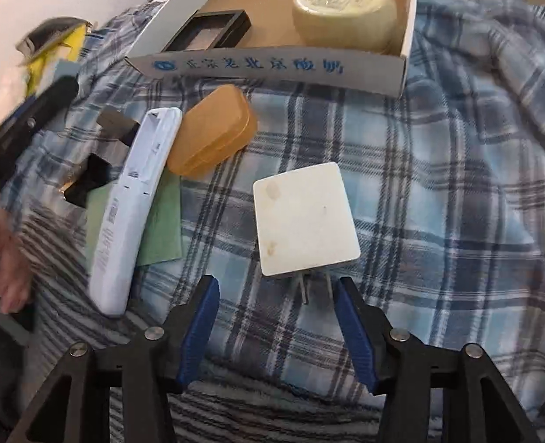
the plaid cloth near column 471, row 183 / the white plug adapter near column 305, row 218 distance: 9.1 centimetres.
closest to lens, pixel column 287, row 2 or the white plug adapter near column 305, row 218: The white plug adapter near column 305, row 218.
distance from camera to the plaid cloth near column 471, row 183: 11.0 centimetres.
